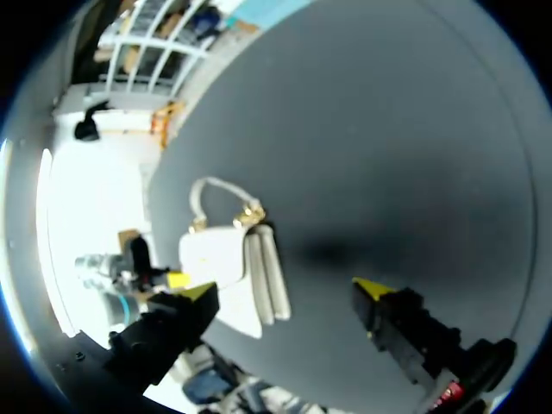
* **3D dist the point at (257, 84) to the point at (304, 250):** 23.9 centimeters
* **camera-nearest of the point at (191, 86) and the point at (304, 250):** the point at (304, 250)
* **farther from viewpoint the point at (285, 343) vs the point at (414, 133):** the point at (285, 343)
* **depth of the point at (389, 178):** 13.4 centimeters
* **dist the point at (191, 86) to the point at (414, 133):** 303.8 centimeters
* **Euclidean the point at (285, 343)–the point at (325, 163):** 25.8 centimeters
* **camera-to-point at (257, 84) distance:** 21.7 centimeters
